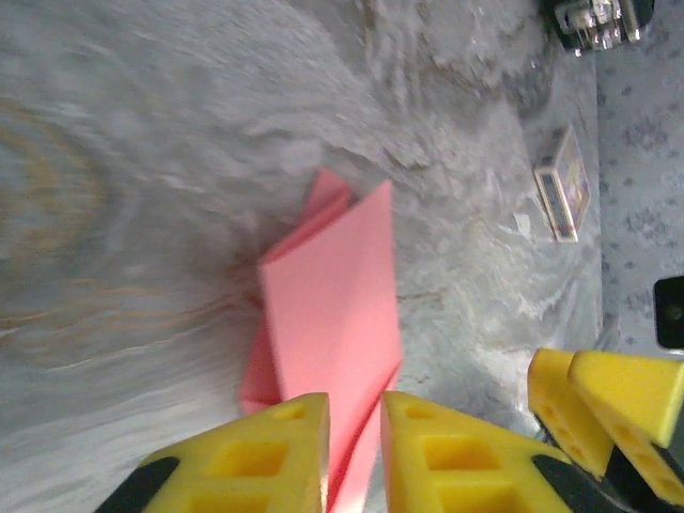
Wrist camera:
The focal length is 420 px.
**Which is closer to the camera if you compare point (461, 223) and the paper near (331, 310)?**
the paper near (331, 310)

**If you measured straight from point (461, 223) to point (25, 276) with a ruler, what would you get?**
228 mm

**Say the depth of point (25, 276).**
111 mm

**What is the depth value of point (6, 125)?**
107 mm

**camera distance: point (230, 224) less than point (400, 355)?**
yep

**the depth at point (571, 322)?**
447 mm

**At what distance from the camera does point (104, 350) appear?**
126 mm

